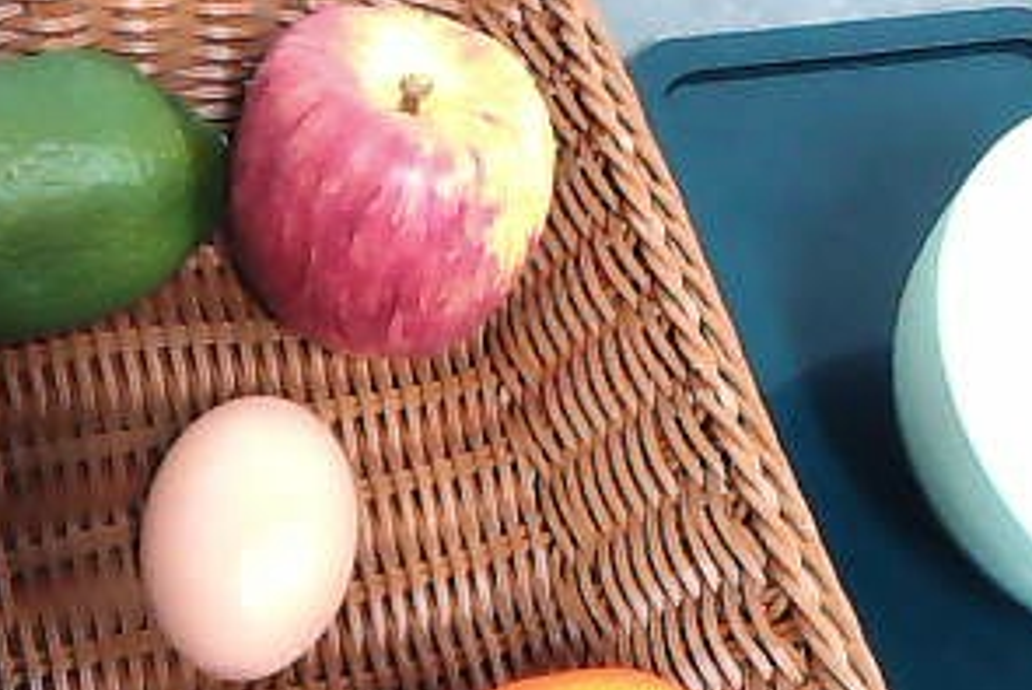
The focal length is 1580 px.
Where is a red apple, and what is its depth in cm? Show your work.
Pixel: (390, 155)
Endpoints: (344, 349), (435, 14)
Size in the image = √((435 - 344)² + (349 - 14)²) = 347 px
True size ≈ 7.6 cm
Depth = focal length × true size / size in the image = 1580 × 7.6 / 347 = 34.6 cm
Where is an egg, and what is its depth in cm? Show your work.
Pixel: (250, 499)
Endpoints: (248, 397), (248, 677)
Size in the image = 677 - 397 = 280 px
True size ≈ 5.9 cm
Depth = focal length × true size / size in the image = 1580 × 5.9 / 280 = 33.3 cm
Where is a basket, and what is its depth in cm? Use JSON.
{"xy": [578, 481], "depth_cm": 37.2}
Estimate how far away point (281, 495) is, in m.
0.320
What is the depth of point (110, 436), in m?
0.356
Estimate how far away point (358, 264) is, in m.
0.333
